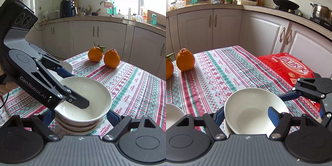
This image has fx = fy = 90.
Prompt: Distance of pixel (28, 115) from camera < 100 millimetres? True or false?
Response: False

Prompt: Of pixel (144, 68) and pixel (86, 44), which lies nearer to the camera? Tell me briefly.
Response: It looks like pixel (144, 68) is nearer.

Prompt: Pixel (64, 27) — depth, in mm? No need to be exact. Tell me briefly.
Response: I'd say 1276 millimetres.

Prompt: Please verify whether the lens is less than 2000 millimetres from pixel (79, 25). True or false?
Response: True

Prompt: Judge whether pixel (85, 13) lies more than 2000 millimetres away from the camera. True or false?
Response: False

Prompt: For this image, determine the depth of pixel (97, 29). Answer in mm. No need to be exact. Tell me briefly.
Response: Depth: 1016 millimetres.

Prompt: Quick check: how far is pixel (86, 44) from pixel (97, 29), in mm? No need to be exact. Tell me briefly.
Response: Close to 286 millimetres.

